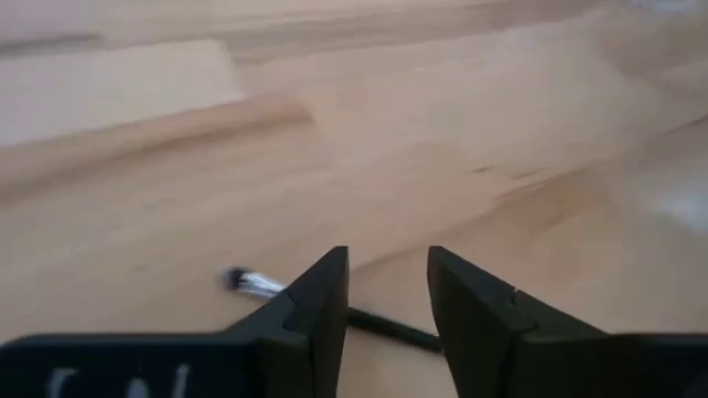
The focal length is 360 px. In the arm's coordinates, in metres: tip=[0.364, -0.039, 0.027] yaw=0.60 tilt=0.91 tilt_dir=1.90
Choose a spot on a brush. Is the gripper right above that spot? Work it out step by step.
Brush: pixel (381, 325)
Spot straight below the gripper: (354, 293)
Offset right in the picture ≈ 0.010 m
Offset up in the picture ≈ -0.012 m
Picture right, in the arm's axes = (cos(yaw), sin(yaw)) = (cos(0.60), sin(0.60)) = (0.825, 0.565)
Picture up, in the arm's axes = (-sin(yaw), cos(yaw)) = (-0.565, 0.825)
Move = offset right × picture right + offset up × picture up = 0.010 × (0.825, 0.565) + (-0.012) × (-0.565, 0.825) = (0.015, -0.004) m
Target = tip + move = (0.364, -0.039) + (0.015, -0.004) = (0.379, -0.043) m
Length of the move = √(0.015² + (-0.004)²) = 0.016 m
Lined up (within 0.02 m)? 0.016 < 0.02, so yes
